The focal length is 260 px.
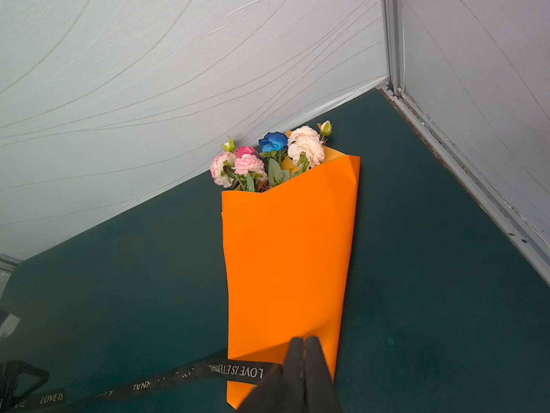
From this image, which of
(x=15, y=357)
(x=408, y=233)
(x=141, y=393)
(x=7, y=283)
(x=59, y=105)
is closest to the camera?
(x=408, y=233)

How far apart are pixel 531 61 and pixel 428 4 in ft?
0.734

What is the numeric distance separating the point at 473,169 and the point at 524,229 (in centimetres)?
13.5

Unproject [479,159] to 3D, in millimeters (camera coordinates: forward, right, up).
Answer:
(439, 379, 82)

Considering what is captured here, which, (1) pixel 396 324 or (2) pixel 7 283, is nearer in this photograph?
(1) pixel 396 324

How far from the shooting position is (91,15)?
46.9 cm

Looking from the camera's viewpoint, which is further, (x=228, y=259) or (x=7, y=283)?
(x=7, y=283)

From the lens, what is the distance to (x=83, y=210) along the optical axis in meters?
0.774

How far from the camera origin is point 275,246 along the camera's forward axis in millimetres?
470

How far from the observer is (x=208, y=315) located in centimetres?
48.9

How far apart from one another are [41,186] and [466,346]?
0.922 m

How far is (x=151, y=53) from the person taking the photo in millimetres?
524

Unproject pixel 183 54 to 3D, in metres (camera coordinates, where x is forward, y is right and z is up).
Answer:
(0.533, -0.178, 0.282)

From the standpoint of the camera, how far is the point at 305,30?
53.2 centimetres

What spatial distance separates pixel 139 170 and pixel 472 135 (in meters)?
0.762

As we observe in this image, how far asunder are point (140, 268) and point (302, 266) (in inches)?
16.09

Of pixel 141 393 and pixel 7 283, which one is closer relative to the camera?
pixel 141 393

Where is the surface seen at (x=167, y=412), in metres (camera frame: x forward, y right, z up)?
(0.429, -0.167, -0.306)

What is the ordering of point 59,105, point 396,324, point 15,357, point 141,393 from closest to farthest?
point 396,324 < point 141,393 < point 59,105 < point 15,357

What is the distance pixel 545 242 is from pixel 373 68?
0.484 meters

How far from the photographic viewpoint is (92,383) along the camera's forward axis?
519 millimetres

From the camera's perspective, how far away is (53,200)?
2.396 ft

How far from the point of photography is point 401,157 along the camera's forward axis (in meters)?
0.489
